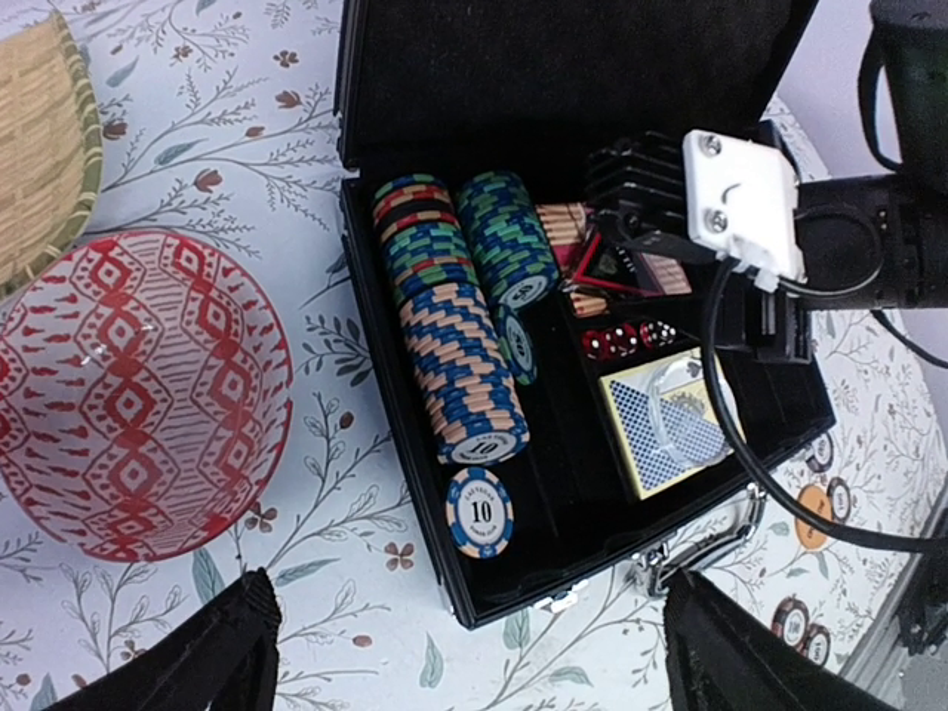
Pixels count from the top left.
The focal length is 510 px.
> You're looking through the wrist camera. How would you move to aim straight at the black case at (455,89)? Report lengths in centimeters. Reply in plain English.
The gripper is lined up with the black case once it moves 0.8 cm left and 10.4 cm up.
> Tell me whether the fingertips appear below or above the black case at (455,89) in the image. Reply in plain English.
The fingertips appear below the black case at (455,89) in the image.
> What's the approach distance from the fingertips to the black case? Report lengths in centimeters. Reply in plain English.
Depth-wise, along the approach, the black case lies in front of the fingers by 18.4 cm.
